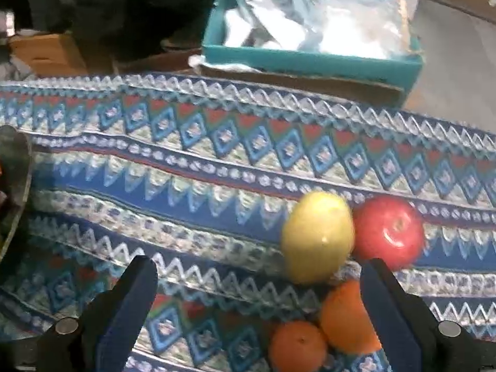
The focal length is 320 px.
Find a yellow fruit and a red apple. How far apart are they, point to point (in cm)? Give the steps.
Yellow fruit: pixel (316, 238), depth ≈ 24.5 cm
Red apple: pixel (389, 227), depth ≈ 25.1 cm
Offset in the image plane ≈ 6.4 cm
Depth offset = 25.1 − 24.5 = 0.6 cm
Straight-line distance = √(offset in the image plane² + depth offset²) = √(6.4² + 0.6²) = 6.4 cm
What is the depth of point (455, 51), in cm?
103.8
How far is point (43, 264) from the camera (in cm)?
26.0
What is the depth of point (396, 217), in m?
0.253
